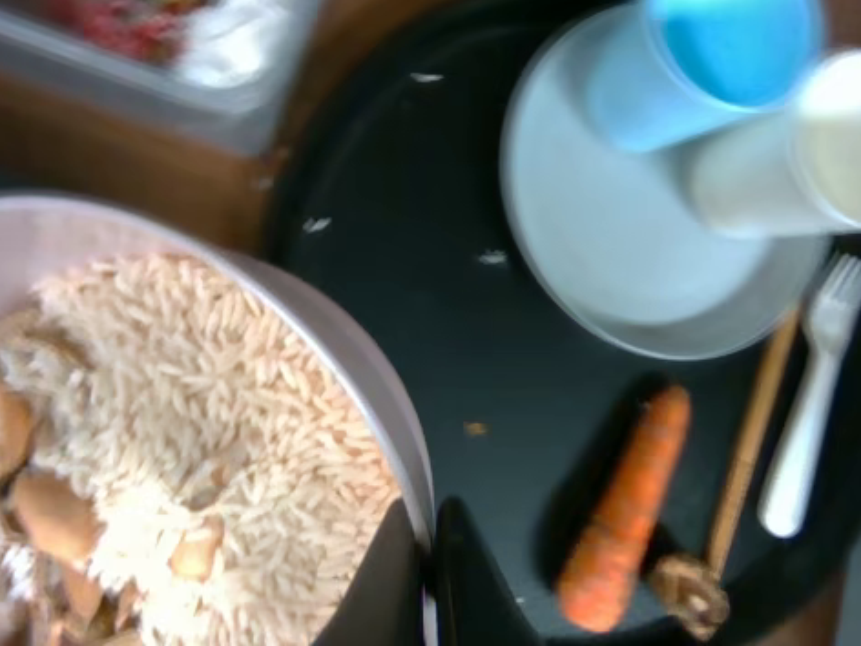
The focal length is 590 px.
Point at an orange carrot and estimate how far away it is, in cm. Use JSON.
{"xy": [599, 581], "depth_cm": 28.6}
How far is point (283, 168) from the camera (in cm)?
26.7
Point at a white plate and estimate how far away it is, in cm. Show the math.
Location: (679, 291)
Opposite edges: (525, 73), (750, 342)
Apparent span = sqrt((750 - 525)^2 + (342 - 73)^2) = 351 px
Actual span: about 18.9 cm
Depth = focal length * actual span / apparent span = 590 * 18.9 / 351 = 31.8 cm
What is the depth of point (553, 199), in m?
0.306
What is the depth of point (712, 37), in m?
0.253
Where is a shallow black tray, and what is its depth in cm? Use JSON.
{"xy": [391, 174], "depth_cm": 29.3}
